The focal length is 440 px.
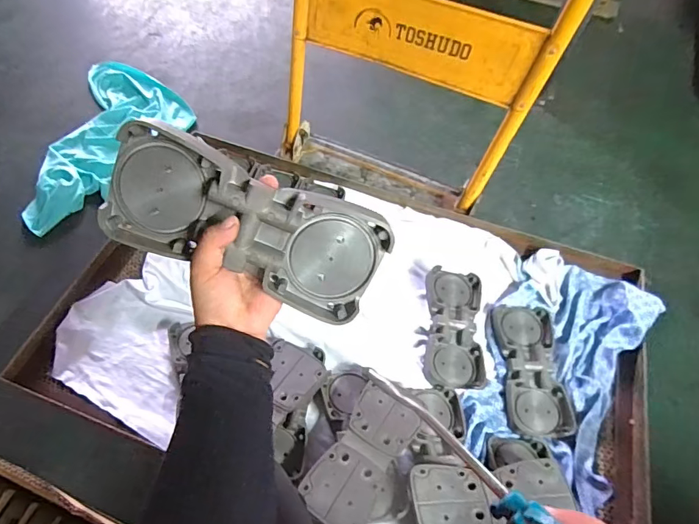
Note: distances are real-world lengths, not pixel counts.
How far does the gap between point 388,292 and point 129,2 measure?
155.4cm

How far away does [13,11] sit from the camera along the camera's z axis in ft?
4.85

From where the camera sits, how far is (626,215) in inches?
50.93

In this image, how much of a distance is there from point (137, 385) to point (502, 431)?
64.1 cm

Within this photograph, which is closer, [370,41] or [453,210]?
[370,41]

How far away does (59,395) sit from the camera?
679 millimetres

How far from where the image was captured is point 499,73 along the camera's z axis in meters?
0.78

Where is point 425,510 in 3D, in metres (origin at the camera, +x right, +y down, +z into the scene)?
(0.105, 0.360, 0.645)

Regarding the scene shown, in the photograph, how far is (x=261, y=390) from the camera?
357mm

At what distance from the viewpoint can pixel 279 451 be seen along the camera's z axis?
0.69 m

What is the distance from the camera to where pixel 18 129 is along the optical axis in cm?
119.4

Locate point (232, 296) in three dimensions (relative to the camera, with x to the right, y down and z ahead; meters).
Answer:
(-0.098, 0.029, 0.355)

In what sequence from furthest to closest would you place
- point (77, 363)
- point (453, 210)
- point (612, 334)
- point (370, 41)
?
point (453, 210) → point (612, 334) → point (370, 41) → point (77, 363)

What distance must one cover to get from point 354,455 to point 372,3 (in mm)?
725

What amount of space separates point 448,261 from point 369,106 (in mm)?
699

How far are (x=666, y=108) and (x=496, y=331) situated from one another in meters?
1.20

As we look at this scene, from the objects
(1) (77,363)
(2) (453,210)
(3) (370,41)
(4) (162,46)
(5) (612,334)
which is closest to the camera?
(1) (77,363)

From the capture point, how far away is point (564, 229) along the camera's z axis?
1254 mm

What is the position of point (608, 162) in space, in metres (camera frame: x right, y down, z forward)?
(0.723, -0.278, 1.411)

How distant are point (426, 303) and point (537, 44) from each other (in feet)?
1.53

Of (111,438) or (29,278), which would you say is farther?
(29,278)

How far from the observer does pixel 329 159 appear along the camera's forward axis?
108.9cm

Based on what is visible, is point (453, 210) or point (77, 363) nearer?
point (77, 363)
